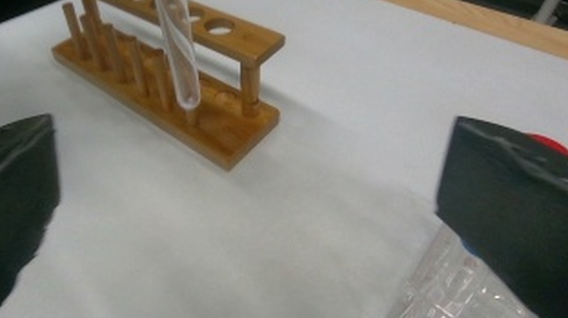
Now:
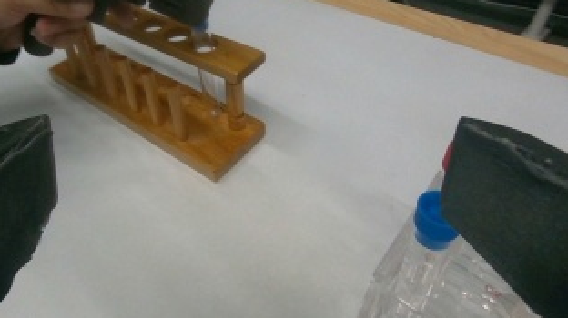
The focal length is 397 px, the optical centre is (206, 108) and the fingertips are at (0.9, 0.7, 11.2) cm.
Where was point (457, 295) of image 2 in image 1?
[492, 300]
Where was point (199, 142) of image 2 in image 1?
[211, 129]
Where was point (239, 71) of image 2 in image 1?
[257, 55]
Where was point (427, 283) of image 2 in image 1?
[467, 289]
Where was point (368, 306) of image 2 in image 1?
[399, 310]
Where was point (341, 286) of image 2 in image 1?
[361, 283]
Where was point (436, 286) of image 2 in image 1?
[476, 292]
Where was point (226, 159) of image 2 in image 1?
[239, 147]
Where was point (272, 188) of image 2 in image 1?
[287, 178]
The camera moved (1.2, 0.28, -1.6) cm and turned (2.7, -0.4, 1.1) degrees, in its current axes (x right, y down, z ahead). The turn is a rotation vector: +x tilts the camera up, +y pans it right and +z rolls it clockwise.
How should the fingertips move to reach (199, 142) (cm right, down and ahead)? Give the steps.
In image 1: (211, 129)
Lens distortion: small
With the camera's turn undone = (211, 129) rotated by (-2.7, 0.4, -1.1) degrees = (214, 148)
Shift in x = 214 - 199 = 15 px
Pixels from centre = 214 - 206 = 8 px
Depth = (focal length × move right - pixels from centre × move ahead) / shift = (397 × 1.2 - 8 × (-1.6)) / 15 = (476.4 - (-12.8)) / 15 = 489.2 / 15 = 32.6 cm
Right of the camera = (x - centre x) × depth / focal length = (199 - 206) × 32.6 / 397 = -0.6 cm
Down from the camera = (y - centre y) × depth / focal length = (142 - 108) × 32.6 / 397 = 2.8 cm
From the fingertips = (right, down, depth) - fingertips = (-0.6, 2.8, 32.6) - (0.9, 0.7, 11.2) = (-1.5, 2.1, 21.4) cm
Would closing now pinch that exact spot? no
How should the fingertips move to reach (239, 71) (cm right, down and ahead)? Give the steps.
In image 1: (257, 55)
Lens distortion: small
With the camera's turn undone = (257, 55) rotated by (-2.7, 0.4, -1.1) degrees = (259, 73)
Shift in x = 259 - 239 = 20 px
Pixels from centre = 259 - 206 = 53 px
Depth = (focal length × move right - pixels from centre × move ahead) / shift = (397 × 1.2 - 53 × (-1.6)) / 20 = (476.4 - (-84.8)) / 20 = 561.2 / 20 = 28.1 cm
Right of the camera = (x - centre x) × depth / focal length = (239 - 206) × 28.1 / 397 = 2.3 cm
Down from the camera = (y - centre y) × depth / focal length = (71 - 108) × 28.1 / 397 = -2.6 cm
From the fingertips = (right, down, depth) - fingertips = (2.3, -2.6, 28.1) - (0.9, 0.7, 11.2) = (1.4, -3.3, 16.9) cm
Would closing now pinch that exact spot? no
